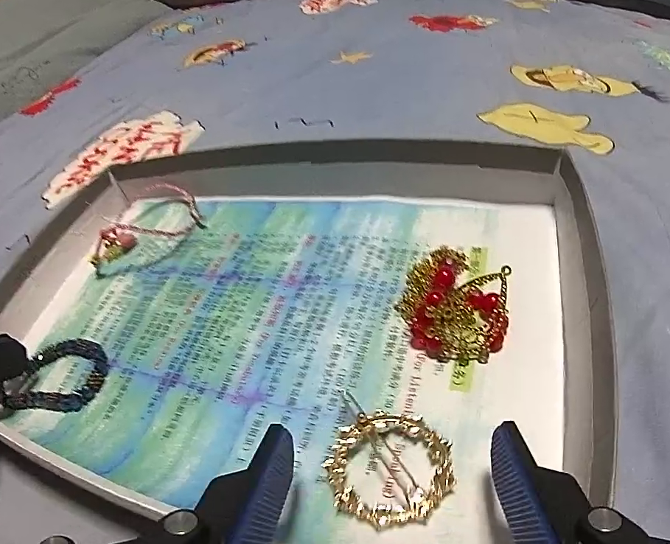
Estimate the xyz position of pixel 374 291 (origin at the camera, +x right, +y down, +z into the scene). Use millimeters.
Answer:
(17, 8, 194)

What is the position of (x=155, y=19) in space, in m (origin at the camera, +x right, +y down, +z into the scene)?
(-0.465, -0.642, 0.953)

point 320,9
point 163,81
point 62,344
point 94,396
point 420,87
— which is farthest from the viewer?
point 320,9

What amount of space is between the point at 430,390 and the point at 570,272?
76mm

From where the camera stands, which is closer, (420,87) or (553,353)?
(553,353)

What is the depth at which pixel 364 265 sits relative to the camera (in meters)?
0.21

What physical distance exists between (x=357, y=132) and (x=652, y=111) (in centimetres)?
25.9

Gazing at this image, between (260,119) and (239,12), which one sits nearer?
(260,119)

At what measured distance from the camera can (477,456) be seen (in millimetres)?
130

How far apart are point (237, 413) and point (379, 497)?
2.48 inches

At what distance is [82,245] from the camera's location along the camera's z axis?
0.27 metres

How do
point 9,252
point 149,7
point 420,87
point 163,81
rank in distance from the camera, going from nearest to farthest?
point 9,252
point 420,87
point 163,81
point 149,7

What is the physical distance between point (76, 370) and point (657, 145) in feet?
1.28

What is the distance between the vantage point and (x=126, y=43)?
0.78m

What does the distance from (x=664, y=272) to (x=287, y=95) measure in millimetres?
347

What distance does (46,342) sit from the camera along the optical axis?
0.21 meters

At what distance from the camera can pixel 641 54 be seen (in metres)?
0.44

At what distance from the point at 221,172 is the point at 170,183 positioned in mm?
43

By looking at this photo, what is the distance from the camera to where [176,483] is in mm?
141

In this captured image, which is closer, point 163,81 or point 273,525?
point 273,525

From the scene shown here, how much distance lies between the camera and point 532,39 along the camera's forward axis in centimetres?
48.5

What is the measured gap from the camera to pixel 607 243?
0.19m

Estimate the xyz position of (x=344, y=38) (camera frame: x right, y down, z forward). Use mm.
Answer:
(5, -313, 551)
